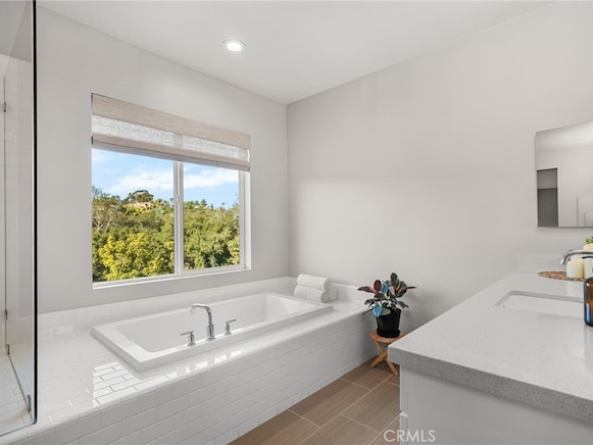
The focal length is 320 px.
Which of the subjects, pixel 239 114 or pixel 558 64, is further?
pixel 239 114

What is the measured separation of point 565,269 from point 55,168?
10.9 feet

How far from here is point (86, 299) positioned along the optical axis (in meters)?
2.44

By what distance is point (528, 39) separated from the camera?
2182 mm

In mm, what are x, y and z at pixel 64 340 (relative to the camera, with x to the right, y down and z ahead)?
(-1534, 782, 2209)

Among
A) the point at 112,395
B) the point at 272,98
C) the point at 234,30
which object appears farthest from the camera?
the point at 272,98

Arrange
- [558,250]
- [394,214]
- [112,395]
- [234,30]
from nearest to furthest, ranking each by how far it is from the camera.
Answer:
[112,395] < [558,250] < [234,30] < [394,214]

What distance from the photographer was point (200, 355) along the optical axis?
1.91 metres

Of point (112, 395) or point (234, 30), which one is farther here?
point (234, 30)

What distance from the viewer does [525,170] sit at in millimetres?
2194

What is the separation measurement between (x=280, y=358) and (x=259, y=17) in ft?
7.70

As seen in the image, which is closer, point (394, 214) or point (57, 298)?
point (57, 298)

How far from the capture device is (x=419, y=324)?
2738 millimetres

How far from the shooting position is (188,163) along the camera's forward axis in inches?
123

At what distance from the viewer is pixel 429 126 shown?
2.69 meters

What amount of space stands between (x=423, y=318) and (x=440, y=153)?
4.58 ft

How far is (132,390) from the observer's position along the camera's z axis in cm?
154

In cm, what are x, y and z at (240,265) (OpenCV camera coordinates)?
(-60, 47, 353)

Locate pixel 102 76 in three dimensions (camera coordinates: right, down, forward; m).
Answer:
(-1.47, -1.11, 2.52)

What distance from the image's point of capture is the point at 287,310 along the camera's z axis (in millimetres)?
3138

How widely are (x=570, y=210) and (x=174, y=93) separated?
3.15m

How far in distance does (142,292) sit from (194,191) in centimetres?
103

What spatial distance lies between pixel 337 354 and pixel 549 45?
2646 millimetres
